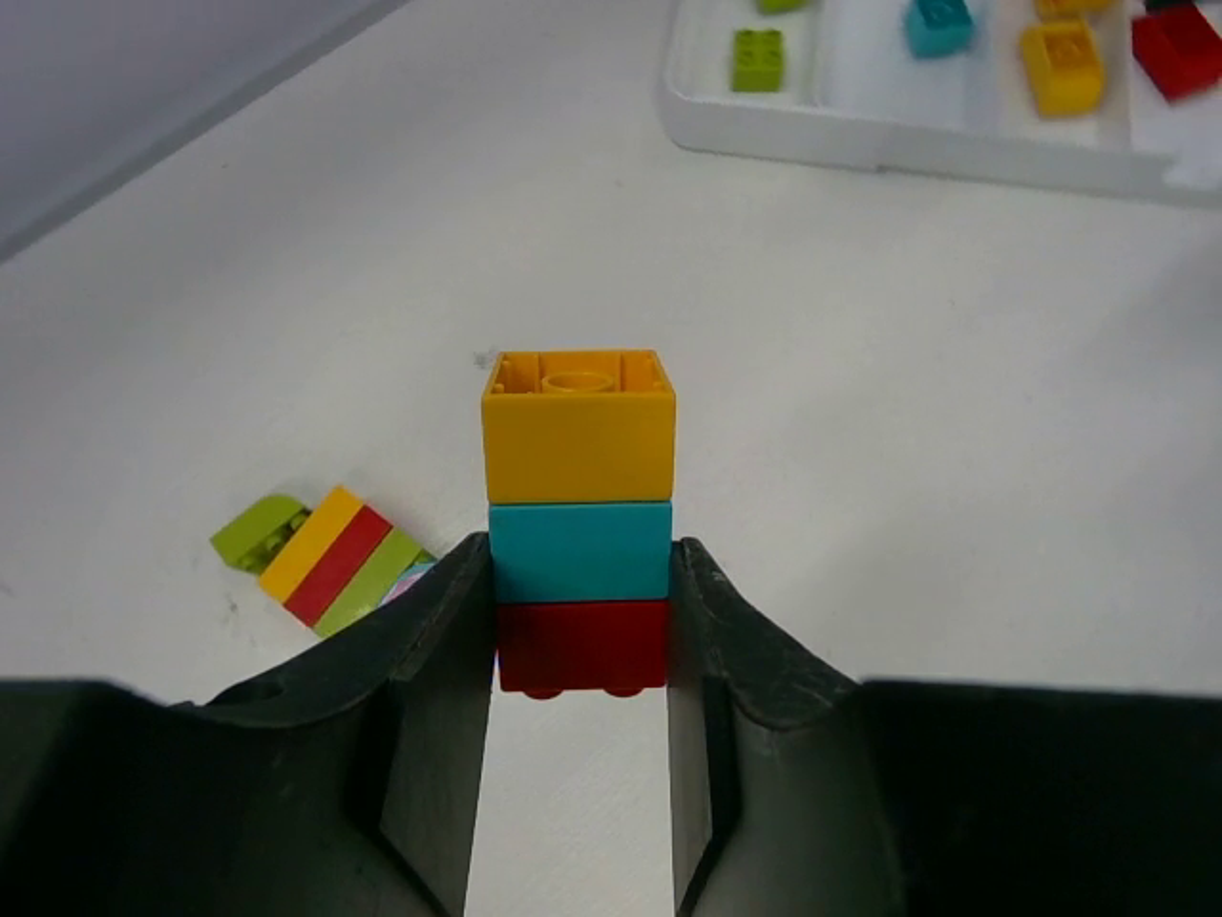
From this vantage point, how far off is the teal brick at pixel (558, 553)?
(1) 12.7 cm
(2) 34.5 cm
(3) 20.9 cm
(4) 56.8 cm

(1) 12.7 cm

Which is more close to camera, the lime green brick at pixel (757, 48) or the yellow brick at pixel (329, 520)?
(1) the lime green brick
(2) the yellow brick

(2) the yellow brick

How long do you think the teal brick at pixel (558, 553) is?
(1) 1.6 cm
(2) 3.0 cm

(2) 3.0 cm

